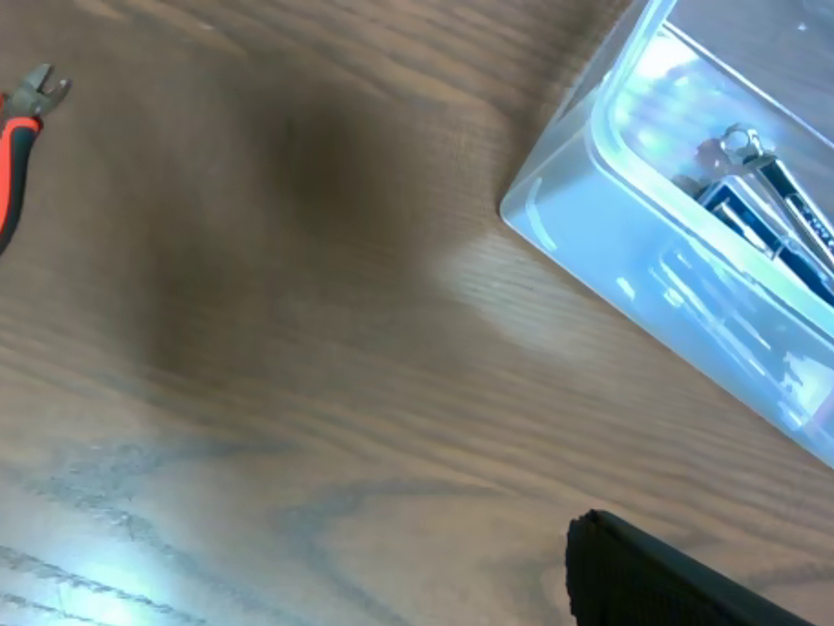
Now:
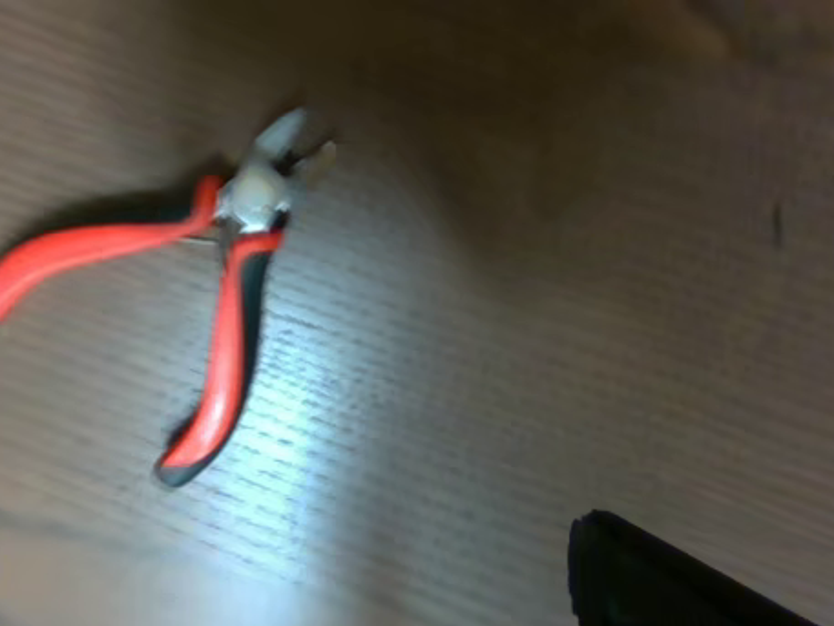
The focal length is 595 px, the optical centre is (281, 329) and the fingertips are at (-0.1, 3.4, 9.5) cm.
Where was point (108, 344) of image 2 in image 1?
out of view
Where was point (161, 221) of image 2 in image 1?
out of view
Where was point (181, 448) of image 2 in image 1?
out of view
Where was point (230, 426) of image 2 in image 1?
[4, 239]
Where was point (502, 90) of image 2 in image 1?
[151, 66]
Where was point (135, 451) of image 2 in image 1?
out of view
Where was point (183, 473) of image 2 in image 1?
out of view
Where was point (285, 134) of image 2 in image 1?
[41, 75]
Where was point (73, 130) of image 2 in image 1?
out of view
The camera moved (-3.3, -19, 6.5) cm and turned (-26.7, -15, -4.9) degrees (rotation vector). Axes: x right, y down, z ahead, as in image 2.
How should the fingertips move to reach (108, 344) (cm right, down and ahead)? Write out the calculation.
In image 1: out of view, so can't triangulate
Estimated depth: about 17.1 cm
Right of the camera = (x - centre x) * depth / focal length = (108 - 281) * 17.1 / 595 = -5.0 cm
Down from the camera = (y - centre y) * depth / focal length = (344 - 329) * 17.1 / 595 = 0.4 cm
From the fingertips = (right, down, depth) - fingertips = (-5.0, 0.4, 17.1) - (-0.1, 3.4, 9.5) = (-4.9, -3.0, 7.6) cm
Would the fingertips close on that exact spot? no
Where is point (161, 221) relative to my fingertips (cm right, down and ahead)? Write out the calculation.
In image 1: out of view, so can't triangulate
Estimated depth: about 15.1 cm
Right of the camera = (x - centre x) * depth / focal length = (161 - 281) * 15.1 / 595 = -3.0 cm
Down from the camera = (y - centre y) * depth / focal length = (221 - 329) * 15.1 / 595 = -2.7 cm
From the fingertips = (right, down, depth) - fingertips = (-3.0, -2.7, 15.1) - (-0.1, 3.4, 9.5) = (-2.9, -6.1, 5.6) cm
Would the fingertips close on that exact spot? no
